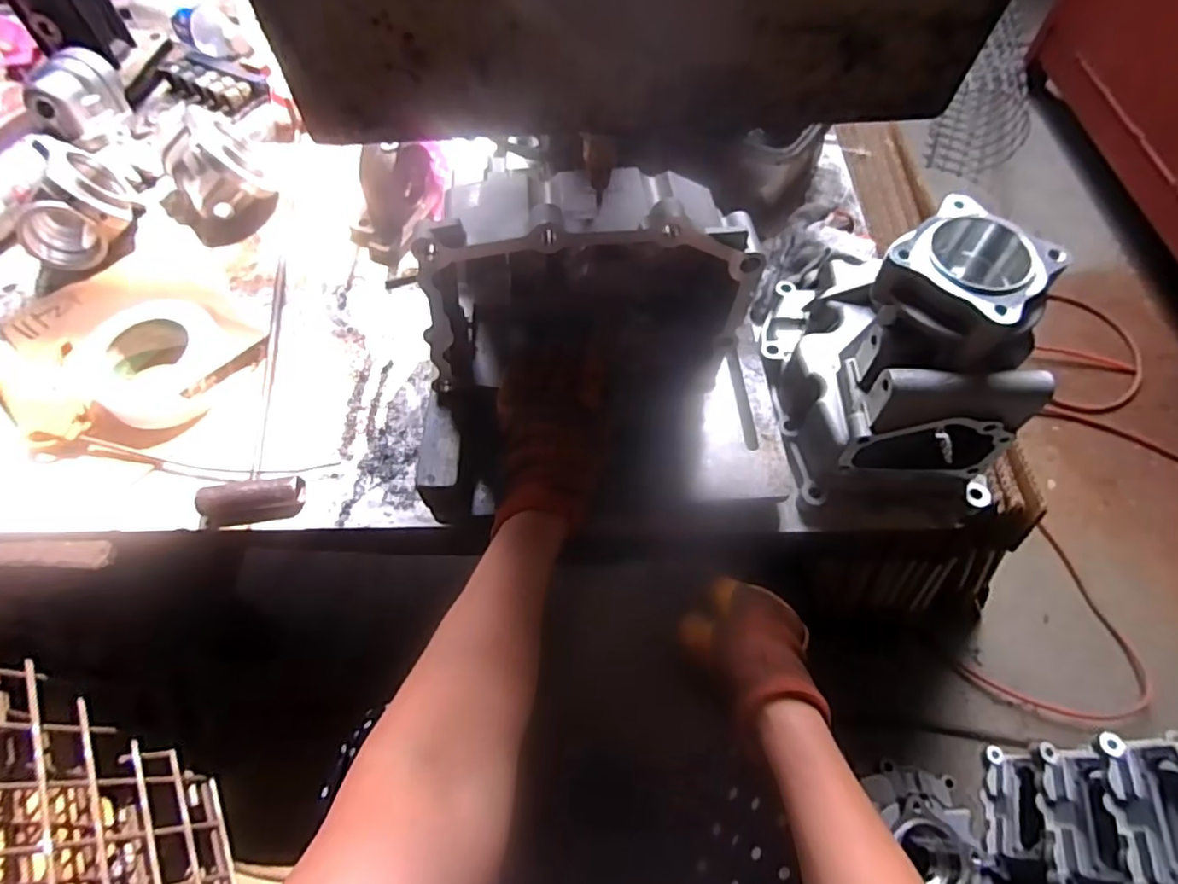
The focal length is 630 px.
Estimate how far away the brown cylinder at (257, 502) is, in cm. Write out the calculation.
Endpoints: (195, 507), (306, 495)
Physical size ≈ 9.5 cm
Size in pixels = √((306 − 195)² + (507 − 495)²) = 112 px
Distance = focal length × physical size / size in pixels = 630 × 9.5 / 112 = 53.4 cm
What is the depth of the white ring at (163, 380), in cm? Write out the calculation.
Endpoints: (79, 357), (223, 357)
Physical size ≈ 13.6 cm
Size in pixels = 223 − 79 = 144 px
Distance = focal length × physical size / size in pixels = 630 × 13.6 / 144 = 59.5 cm
